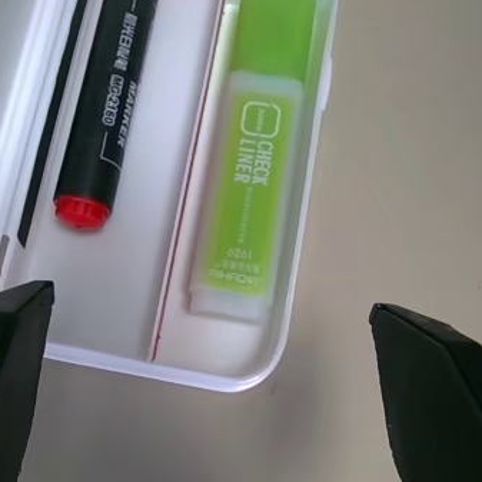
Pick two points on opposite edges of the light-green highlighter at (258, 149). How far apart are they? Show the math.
Real span ≈ 2.4 cm
Edge pixels: (220, 143), (296, 156)
Span in pixels = √((296 − 220)² + (156 − 143)²) = 77 px
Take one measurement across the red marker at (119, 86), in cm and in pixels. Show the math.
Real span ≈ 1.7 cm
Edge pixels: (85, 79), (138, 91)
Span in pixels = √((138 − 85)² + (91 − 79)²) = 54 px
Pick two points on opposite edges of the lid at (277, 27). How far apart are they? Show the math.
Real span ≈ 2.4 cm
Edge pixels: (237, 22), (312, 33)
Span in pixels = √((312 − 237)² + (33 − 22)²) = 76 px
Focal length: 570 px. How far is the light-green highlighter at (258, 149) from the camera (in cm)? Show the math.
Depth = focal length × real span ÷ span in pixels = 570 × 2.4 ÷ 77 = 17.8 cm
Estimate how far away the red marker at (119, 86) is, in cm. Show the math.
Depth = focal length × real span ÷ span in pixels = 570 × 1.7 ÷ 54 = 17.9 cm
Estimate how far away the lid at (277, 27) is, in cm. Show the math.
Depth = focal length × real span ÷ span in pixels = 570 × 2.4 ÷ 76 = 18.0 cm
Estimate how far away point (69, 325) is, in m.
0.168
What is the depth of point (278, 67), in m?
0.177
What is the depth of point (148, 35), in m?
0.182
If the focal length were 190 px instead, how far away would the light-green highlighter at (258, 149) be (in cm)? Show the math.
Depth = focal length × real span ÷ span in pixels = 190 × 2.4 ÷ 77 = 5.9 cm
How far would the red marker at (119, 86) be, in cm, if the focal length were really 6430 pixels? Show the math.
Depth = focal length × real span ÷ span in pixels = 6430 × 1.7 ÷ 54 = 202.4 cm
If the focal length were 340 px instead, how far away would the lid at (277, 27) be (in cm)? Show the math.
Depth = focal length × real span ÷ span in pixels = 340 × 2.4 ÷ 76 = 10.7 cm
